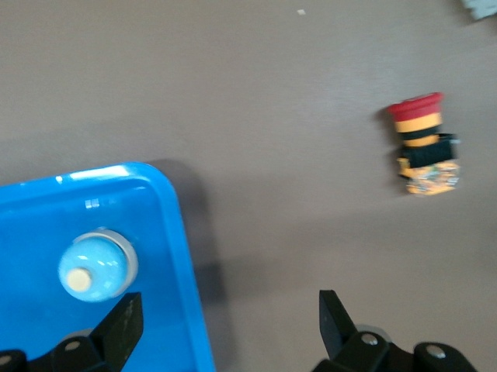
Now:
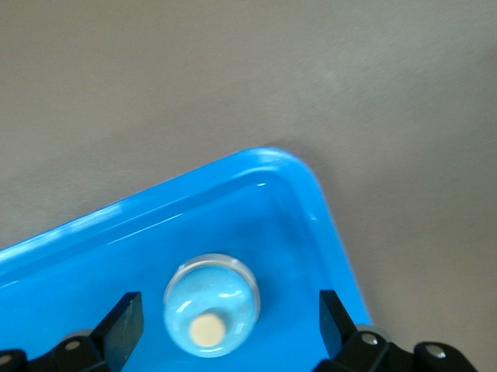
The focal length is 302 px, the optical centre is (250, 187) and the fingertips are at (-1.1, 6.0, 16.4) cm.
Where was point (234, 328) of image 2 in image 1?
[100, 283]
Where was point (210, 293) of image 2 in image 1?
[91, 257]
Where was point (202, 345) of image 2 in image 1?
[73, 288]
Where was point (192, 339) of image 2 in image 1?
[68, 283]
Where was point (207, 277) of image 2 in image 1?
[96, 246]
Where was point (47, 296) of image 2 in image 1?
out of view
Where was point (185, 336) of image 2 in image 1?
[65, 280]
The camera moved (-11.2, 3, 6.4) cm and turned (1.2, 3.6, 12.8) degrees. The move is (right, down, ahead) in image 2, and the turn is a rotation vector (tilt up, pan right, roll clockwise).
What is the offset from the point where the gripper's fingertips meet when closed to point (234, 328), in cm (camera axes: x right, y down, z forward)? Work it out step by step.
Match in image 1: (100, 283)
Lens distortion: small
Without the rotation = (100, 283) rotated by (-1.2, -3.6, -12.8) degrees = (101, 328)
Shift in x = 101 − 234 = -133 px
Pixels from centre = 101 − 250 = -149 px
Depth = (focal length × move right − pixels from centre × move ahead) / shift = (302 × (-11.2) − (-149) × 6.4) / (-133) = (-3382.4 − (-953.6)) / (-133) = -2428.8 / (-133) = 18.3 cm
Right of the camera = (x − centre x) × depth / focal length = (234 − 250) × 18.3 / 302 = -1.0 cm
Down from the camera = (y − centre y) × depth / focal length = (328 − 187) × 18.3 / 302 = 8.5 cm
From the fingertips = (right, down, depth) − fingertips = (-1.0, 8.5, 18.3) − (-1.1, 6.0, 16.4) = (0.1, 2.5, 1.9) cm
Between the fingers? no
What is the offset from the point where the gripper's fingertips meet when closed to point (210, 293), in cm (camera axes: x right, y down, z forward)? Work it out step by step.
Match in image 1: (91, 257)
Lens distortion: small
Without the rotation = (91, 257) rotated by (-1.2, -3.6, -12.8) degrees = (86, 303)
Shift in x = 86 − 210 = -124 px
Pixels from centre = 86 − 250 = -164 px
Depth = (focal length × move right − pixels from centre × move ahead) / shift = (302 × (-11.2) − (-164) × 6.4) / (-124) = (-3382.4 − (-1049.6)) / (-124) = -2332.8 / (-124) = 18.8 cm
Right of the camera = (x − centre x) × depth / focal length = (210 − 250) × 18.8 / 302 = -2.5 cm
Down from the camera = (y − centre y) × depth / focal length = (293 − 187) × 18.8 / 302 = 6.6 cm
From the fingertips = (right, down, depth) − fingertips = (-2.5, 6.6, 18.8) − (-1.1, 6.0, 16.4) = (-1.4, 0.6, 2.4) cm
Between the fingers? no
